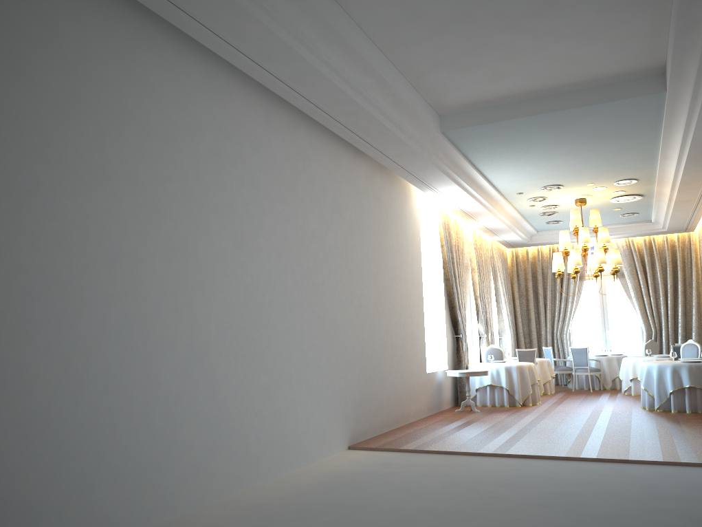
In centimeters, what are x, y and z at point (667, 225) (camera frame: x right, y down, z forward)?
(804, -97, 1551)

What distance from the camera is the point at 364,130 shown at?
7868 mm

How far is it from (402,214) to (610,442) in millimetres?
4936

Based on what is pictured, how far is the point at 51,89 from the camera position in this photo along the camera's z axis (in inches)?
168

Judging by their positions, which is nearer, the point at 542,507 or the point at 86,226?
the point at 86,226

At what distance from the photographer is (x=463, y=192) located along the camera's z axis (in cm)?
1135

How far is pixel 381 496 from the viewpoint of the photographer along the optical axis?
5501 millimetres

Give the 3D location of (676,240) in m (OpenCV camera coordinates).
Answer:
(8.89, -0.63, 16.64)

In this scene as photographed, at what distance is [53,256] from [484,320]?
12248 mm

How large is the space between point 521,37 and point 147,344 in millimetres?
4951

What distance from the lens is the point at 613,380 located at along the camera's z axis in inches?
613

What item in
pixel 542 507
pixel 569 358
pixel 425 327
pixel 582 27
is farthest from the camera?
pixel 569 358

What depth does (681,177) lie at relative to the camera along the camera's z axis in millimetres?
10725

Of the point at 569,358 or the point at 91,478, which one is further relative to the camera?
the point at 569,358

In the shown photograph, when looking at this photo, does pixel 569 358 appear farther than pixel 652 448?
Yes

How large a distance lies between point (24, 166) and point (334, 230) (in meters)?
4.59

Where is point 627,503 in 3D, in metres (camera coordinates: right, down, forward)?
(2.27, 1.98, 5.01)

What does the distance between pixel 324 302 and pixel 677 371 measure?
681 centimetres

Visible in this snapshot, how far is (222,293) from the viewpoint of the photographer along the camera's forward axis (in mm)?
5834

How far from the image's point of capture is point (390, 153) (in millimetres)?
8838

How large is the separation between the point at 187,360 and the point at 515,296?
1438cm

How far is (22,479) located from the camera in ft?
12.5

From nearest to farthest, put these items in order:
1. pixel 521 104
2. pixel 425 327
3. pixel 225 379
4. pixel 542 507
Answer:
pixel 542 507 < pixel 225 379 < pixel 521 104 < pixel 425 327
